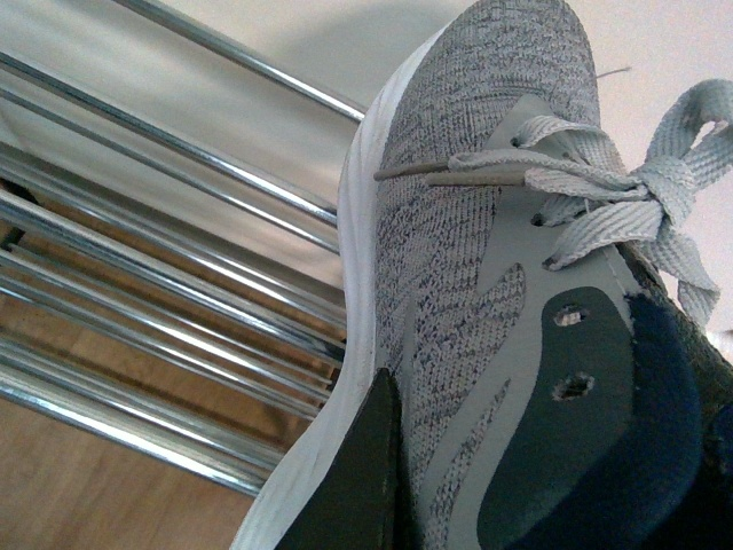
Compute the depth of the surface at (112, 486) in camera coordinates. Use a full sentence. The distance between the lens and the surface at (112, 486) is 59.1cm.
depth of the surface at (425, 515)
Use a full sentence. The image puts the surface at (425, 515) at a depth of 6.6cm.
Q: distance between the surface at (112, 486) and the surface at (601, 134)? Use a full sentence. As the crow flies, the surface at (112, 486) to the surface at (601, 134) is 69.4cm.
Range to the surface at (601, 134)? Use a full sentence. The estimated depth of the surface at (601, 134) from the camera is 9.7cm.
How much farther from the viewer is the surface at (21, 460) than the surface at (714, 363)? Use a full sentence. Measured from the camera, the surface at (21, 460) sits behind the surface at (714, 363) by 50.9cm.
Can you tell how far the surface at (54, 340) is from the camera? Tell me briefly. The surface at (54, 340) sits 57.5cm from the camera.
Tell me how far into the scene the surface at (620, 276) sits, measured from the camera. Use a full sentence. Seen from the camera, the surface at (620, 276) lies at a depth of 6.9cm.
